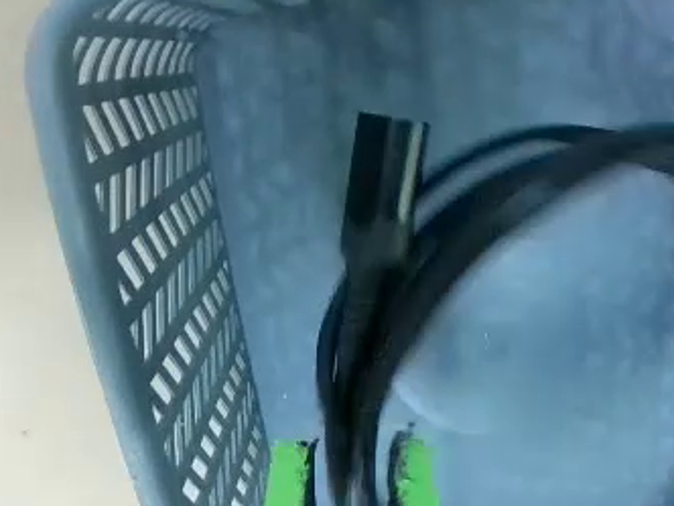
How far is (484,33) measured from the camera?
0.264 meters

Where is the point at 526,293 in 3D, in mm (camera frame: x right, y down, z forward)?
(78, 16, 296)

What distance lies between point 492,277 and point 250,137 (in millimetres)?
112

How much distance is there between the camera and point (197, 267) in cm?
24.9

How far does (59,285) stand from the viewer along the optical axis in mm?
302

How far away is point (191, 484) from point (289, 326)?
0.103 meters

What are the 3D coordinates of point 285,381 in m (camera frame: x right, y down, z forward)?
(-0.022, 0.054, 0.310)

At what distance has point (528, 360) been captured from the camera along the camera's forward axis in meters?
0.306

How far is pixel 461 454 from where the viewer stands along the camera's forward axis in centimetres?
32.1

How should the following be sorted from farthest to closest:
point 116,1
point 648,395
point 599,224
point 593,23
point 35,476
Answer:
point 35,476, point 648,395, point 599,224, point 593,23, point 116,1

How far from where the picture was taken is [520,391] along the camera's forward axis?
311 mm

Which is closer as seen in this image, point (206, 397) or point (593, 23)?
point (206, 397)

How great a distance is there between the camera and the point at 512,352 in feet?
1.001

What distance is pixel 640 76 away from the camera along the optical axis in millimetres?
267

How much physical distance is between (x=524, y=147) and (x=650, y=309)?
0.093m

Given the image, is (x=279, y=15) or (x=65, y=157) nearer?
(x=65, y=157)

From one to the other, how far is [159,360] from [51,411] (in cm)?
15.5

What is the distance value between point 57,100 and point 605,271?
0.227 metres

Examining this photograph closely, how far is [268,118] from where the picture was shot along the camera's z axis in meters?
0.274

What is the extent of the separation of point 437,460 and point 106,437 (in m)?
0.155

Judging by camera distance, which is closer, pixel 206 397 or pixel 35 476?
pixel 206 397

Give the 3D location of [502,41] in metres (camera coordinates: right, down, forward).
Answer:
(0.062, -0.080, 0.264)

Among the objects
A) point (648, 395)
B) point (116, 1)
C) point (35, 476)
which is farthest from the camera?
point (35, 476)
